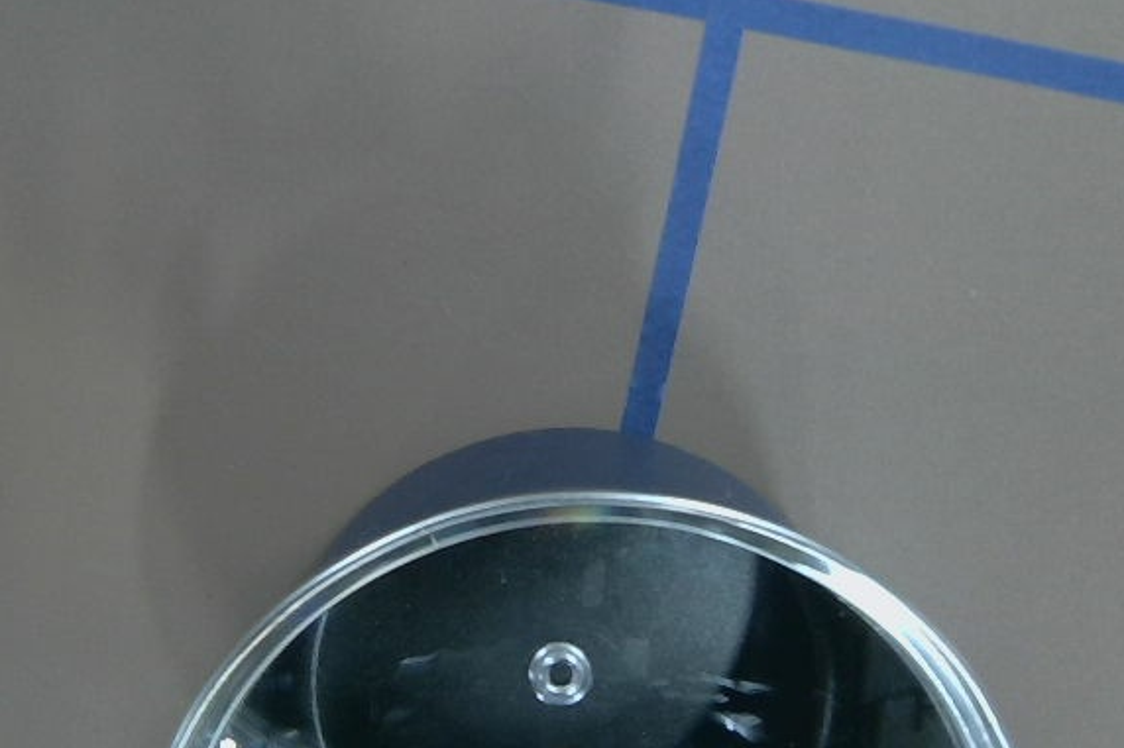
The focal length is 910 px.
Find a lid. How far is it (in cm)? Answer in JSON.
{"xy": [576, 688], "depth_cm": 24.9}
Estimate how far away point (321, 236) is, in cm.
24.5
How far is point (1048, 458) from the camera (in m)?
0.255
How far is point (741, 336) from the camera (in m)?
0.249
